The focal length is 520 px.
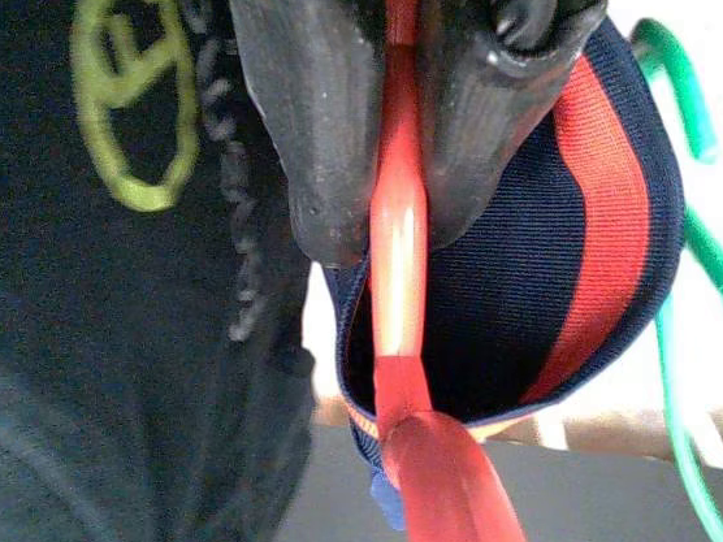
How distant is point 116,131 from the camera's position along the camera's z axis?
0.203m

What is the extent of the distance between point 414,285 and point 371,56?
3.3cm

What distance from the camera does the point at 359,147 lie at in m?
0.061

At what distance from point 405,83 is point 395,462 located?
0.050 m

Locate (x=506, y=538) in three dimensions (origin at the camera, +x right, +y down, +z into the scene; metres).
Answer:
(0.015, 0.027, 0.051)

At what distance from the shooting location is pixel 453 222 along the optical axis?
0.257 ft

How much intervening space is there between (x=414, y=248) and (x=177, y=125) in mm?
194

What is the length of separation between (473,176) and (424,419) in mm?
33

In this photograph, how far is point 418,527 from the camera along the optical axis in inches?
2.26

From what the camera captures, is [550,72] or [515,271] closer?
[550,72]

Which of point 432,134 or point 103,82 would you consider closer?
point 432,134

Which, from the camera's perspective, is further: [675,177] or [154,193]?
[154,193]

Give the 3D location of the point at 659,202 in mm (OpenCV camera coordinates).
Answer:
(68, -16, 115)

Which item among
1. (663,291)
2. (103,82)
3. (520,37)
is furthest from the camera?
(103,82)

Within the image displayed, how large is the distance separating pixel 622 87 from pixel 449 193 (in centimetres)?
7.2

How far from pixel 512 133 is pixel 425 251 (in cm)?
2.1

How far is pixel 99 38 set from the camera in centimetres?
19.6

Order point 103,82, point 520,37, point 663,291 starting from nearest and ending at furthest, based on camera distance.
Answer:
1. point 520,37
2. point 663,291
3. point 103,82

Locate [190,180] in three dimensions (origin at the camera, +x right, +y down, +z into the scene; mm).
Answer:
(-80, -43, 243)

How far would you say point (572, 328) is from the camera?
12.6cm

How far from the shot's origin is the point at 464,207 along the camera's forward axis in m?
0.074

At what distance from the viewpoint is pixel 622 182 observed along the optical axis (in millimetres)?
120

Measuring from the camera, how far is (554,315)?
13.1cm
